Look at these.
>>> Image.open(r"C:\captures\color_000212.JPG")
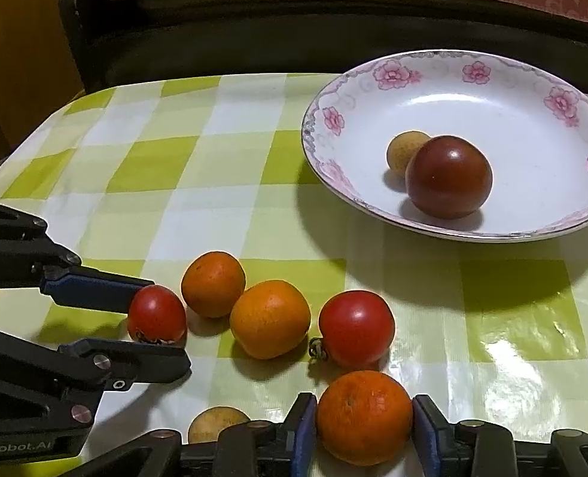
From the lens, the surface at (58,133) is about 0.354 m away.
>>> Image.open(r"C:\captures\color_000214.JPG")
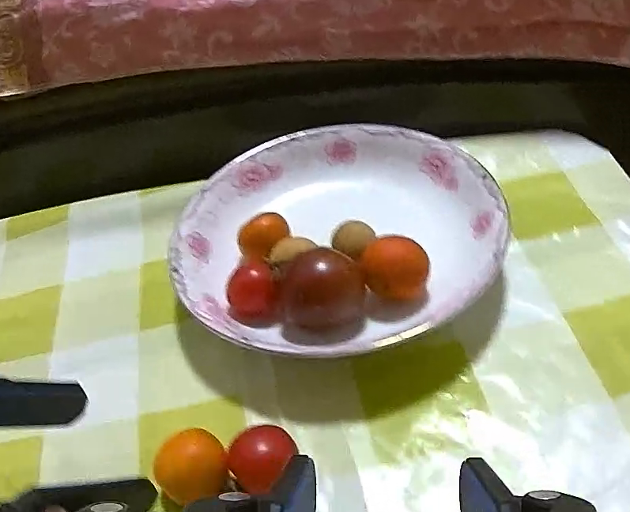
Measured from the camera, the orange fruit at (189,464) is 0.224 m away.
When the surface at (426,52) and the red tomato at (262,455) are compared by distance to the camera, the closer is the red tomato at (262,455).
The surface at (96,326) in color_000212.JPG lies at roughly 0.210 m from the camera.
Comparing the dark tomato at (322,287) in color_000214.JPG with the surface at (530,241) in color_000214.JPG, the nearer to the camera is the dark tomato at (322,287) in color_000214.JPG.
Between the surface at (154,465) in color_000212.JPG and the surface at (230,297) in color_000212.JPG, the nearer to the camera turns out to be the surface at (154,465) in color_000212.JPG.
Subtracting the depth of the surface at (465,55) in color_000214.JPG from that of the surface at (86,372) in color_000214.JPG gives -0.070 m.
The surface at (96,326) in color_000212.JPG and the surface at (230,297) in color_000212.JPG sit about 0.078 m from each other.
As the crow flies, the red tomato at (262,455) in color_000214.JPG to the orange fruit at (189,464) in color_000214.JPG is 0.032 m.
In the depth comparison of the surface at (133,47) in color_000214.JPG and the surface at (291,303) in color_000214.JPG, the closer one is the surface at (291,303) in color_000214.JPG.
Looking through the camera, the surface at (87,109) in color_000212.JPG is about 0.367 m away.
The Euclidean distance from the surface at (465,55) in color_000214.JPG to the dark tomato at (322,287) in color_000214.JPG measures 0.202 m.
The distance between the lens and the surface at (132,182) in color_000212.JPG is 0.285 m.
